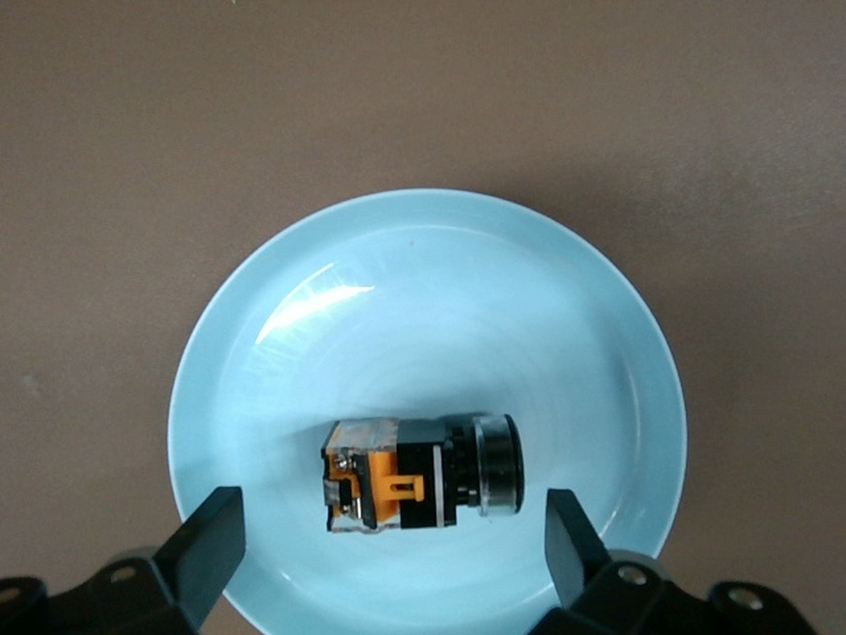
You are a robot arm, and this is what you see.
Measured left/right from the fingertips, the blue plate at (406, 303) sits 0.1 in to the right.
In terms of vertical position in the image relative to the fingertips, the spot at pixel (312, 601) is further down.
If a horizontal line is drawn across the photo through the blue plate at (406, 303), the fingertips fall below it.
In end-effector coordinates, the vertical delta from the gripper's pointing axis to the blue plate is 2.6 in up.
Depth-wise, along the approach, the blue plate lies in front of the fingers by 1.2 in.
